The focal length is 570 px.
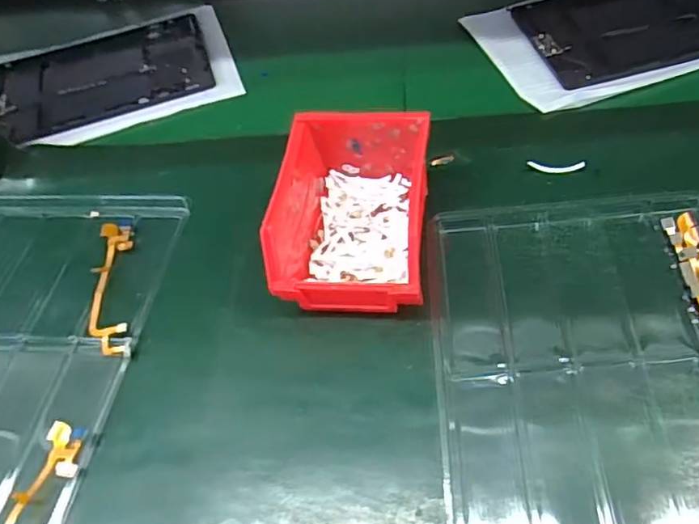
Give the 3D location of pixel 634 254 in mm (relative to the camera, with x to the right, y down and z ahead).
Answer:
(211, -6, 396)

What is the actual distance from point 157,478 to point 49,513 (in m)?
0.064

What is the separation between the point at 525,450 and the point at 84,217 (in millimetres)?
416

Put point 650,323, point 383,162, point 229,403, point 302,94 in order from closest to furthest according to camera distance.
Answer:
point 650,323 < point 229,403 < point 383,162 < point 302,94

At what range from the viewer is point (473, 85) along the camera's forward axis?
0.561 metres

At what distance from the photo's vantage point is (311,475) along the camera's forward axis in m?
0.365

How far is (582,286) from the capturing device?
389 mm

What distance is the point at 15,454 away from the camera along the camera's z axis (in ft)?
1.354

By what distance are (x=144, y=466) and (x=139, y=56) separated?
49.4 centimetres

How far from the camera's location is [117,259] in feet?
1.629

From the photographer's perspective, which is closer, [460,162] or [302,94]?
[460,162]

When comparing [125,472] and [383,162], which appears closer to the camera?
[125,472]

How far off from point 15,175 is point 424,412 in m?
0.449

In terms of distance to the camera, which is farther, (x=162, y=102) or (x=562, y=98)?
(x=162, y=102)

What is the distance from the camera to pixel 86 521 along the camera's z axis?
0.379 m

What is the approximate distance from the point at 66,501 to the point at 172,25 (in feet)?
1.837

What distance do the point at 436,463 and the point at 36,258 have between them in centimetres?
37.4

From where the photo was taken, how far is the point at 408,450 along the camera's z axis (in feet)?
1.182

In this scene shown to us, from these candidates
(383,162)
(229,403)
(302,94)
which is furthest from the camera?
(302,94)

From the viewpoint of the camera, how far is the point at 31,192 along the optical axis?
1.868ft

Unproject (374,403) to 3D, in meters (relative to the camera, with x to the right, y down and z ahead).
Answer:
(0.019, 0.093, 0.384)

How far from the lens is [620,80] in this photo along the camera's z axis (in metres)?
0.528

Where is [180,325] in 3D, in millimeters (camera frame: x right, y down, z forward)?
(-121, 46, 447)
